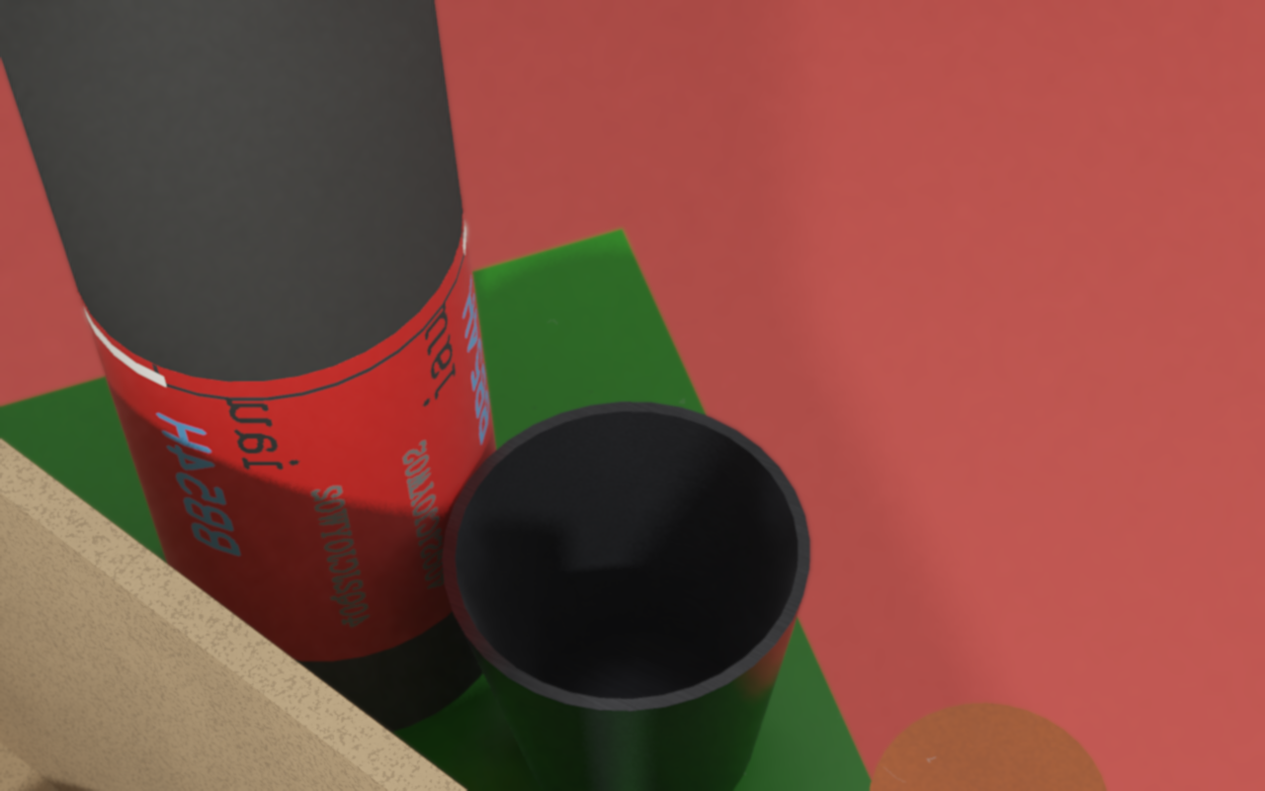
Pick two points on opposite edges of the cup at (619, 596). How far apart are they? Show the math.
Actual size ≈ 8.2 cm
Opposite edges: (448, 596), (803, 596)
Apparent size = 803 - 448 = 355 px
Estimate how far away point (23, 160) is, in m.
1.923
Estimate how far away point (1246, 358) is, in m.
1.771
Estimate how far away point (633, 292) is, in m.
0.761
